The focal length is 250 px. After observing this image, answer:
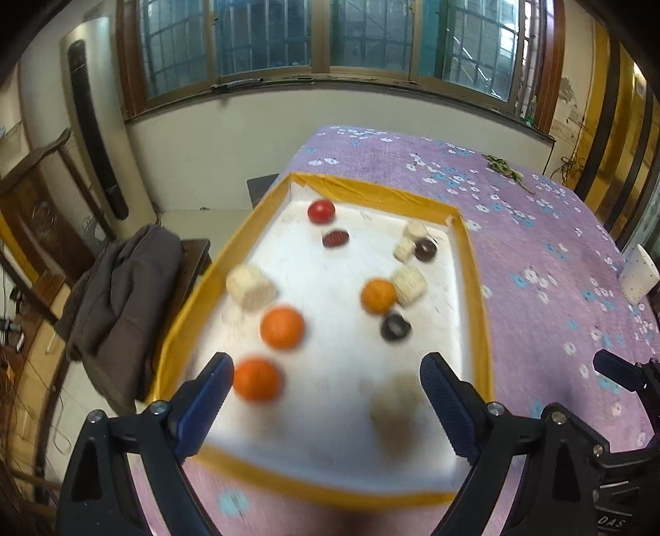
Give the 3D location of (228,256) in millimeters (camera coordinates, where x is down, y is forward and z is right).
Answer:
(-24, 213, -86)

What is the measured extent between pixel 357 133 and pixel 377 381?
59.1cm

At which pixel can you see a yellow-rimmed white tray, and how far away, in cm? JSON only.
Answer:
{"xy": [471, 269], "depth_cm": 22.3}

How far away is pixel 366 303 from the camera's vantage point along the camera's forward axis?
20.9 cm

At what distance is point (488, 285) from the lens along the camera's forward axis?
25.2 centimetres

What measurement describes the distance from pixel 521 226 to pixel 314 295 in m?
0.380

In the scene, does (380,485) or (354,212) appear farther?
(354,212)

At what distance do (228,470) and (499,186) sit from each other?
63.7 cm

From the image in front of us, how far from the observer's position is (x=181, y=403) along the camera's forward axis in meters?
0.068

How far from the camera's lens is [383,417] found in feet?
0.538

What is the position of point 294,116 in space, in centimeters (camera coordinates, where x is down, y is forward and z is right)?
(-86.6, 110.1, -16.3)

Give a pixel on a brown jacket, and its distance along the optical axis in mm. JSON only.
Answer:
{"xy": [119, 285], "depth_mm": 475}

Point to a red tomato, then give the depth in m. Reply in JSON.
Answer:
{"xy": [321, 211], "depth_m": 0.284}

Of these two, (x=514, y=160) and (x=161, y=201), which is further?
(x=161, y=201)

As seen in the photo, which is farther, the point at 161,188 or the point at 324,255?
the point at 161,188

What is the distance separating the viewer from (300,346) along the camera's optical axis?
7.84 inches

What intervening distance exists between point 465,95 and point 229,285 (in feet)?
4.864

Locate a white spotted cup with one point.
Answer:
[638, 278]

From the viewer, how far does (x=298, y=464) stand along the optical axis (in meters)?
0.139

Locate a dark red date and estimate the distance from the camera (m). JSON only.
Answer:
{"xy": [335, 238], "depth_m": 0.267}

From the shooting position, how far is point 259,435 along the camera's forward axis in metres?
0.151

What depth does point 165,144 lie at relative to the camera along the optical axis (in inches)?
48.37
